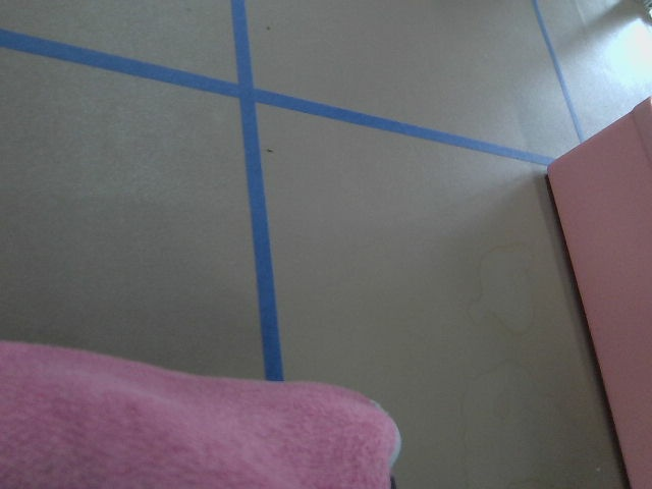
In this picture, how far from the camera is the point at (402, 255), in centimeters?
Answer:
31.5 cm
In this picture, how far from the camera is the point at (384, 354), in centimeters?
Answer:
28.0 cm
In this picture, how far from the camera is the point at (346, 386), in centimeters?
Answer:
26.0 cm
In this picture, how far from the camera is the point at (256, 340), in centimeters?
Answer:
24.1 cm
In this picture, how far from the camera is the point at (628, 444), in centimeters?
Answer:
35.7 cm
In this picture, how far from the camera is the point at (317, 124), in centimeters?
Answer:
31.3 cm
